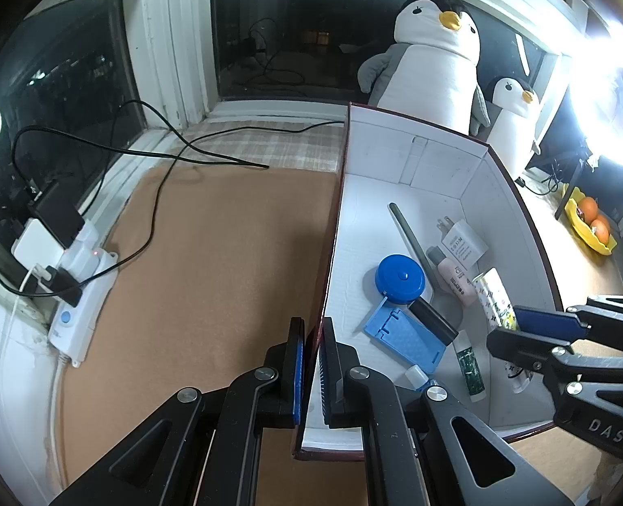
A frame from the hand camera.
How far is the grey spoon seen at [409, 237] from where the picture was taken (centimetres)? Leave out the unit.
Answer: 26
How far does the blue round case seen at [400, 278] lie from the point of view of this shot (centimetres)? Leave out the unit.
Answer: 22
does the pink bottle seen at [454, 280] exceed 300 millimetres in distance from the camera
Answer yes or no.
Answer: No
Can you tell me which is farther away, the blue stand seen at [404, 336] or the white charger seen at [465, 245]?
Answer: white charger
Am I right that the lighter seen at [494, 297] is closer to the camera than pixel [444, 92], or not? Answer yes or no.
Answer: Yes
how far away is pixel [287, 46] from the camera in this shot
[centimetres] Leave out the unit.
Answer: 33
